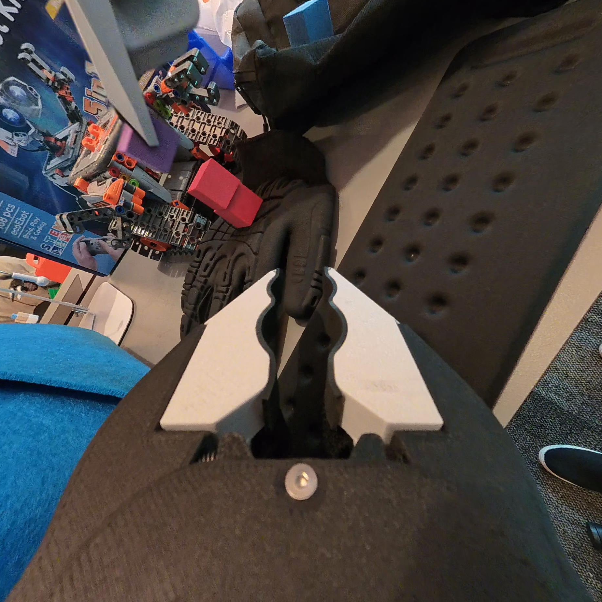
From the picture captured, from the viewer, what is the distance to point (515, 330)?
0.345 feet

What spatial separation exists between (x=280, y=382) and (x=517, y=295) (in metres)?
0.131

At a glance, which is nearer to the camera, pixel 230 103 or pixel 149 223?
pixel 149 223

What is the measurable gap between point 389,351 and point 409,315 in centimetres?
5.2

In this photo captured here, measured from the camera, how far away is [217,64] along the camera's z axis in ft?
1.112

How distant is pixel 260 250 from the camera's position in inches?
7.62

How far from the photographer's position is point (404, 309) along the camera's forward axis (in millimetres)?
130

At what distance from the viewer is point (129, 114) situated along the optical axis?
14.1cm

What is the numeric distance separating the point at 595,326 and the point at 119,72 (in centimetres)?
129.7

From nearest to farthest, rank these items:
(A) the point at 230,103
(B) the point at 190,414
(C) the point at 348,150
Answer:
(B) the point at 190,414, (C) the point at 348,150, (A) the point at 230,103

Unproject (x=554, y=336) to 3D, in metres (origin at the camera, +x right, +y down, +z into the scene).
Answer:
(0.110, 0.015, 0.113)

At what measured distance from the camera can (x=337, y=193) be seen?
0.211 meters

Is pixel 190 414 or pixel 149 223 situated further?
pixel 149 223

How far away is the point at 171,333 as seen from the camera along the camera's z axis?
28.8cm

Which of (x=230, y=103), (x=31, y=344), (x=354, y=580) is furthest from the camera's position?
(x=230, y=103)

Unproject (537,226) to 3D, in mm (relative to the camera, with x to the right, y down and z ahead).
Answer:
(99, -31, 108)

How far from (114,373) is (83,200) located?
0.354 m

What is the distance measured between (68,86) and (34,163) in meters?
0.102

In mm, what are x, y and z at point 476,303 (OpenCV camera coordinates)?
(76, 1, 112)

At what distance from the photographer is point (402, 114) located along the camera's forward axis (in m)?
0.198

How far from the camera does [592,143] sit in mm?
106

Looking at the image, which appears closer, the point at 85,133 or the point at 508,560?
the point at 508,560

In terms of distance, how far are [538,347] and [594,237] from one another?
0.056m
